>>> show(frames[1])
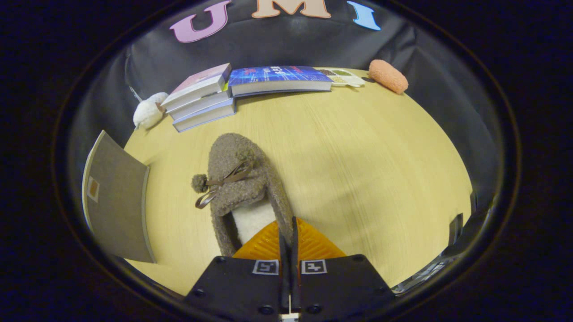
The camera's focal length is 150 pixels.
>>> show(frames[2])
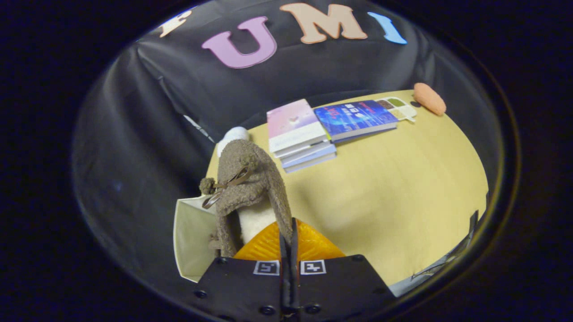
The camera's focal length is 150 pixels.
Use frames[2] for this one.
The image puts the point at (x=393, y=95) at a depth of 52.2 cm.
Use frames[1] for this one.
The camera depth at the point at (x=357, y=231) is 16.9 cm.
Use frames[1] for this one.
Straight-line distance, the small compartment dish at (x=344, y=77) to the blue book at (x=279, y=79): 27.3 cm.
